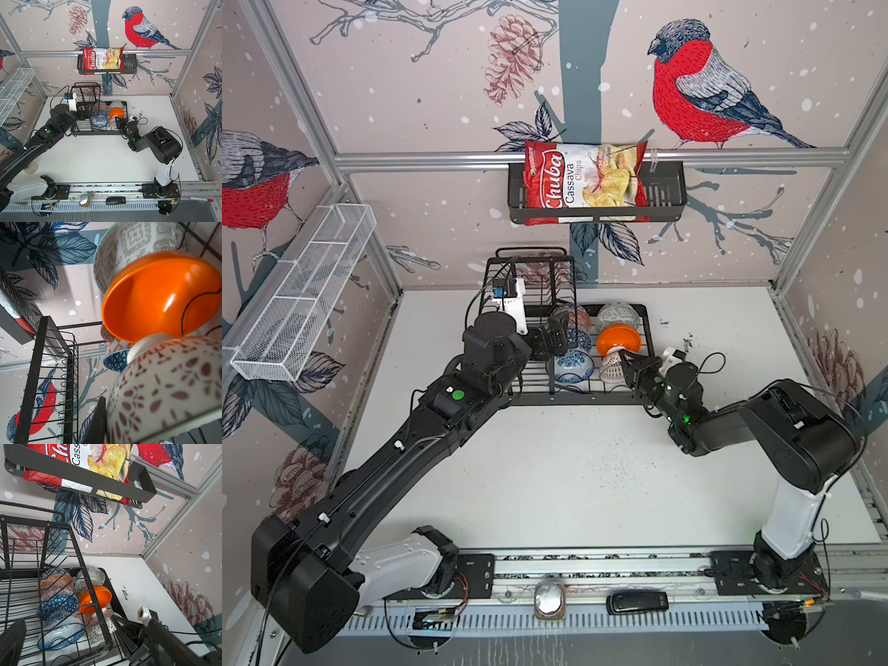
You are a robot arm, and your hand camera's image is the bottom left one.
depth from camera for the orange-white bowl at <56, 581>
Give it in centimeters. 34.4 centimeters
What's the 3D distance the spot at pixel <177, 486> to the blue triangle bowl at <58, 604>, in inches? 25.1 inches
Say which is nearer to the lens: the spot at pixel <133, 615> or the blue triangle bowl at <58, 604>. the blue triangle bowl at <58, 604>
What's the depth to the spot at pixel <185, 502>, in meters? 0.739 meters
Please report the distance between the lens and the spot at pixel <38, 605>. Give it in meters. 0.340 meters
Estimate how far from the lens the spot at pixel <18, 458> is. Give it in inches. 7.7 inches
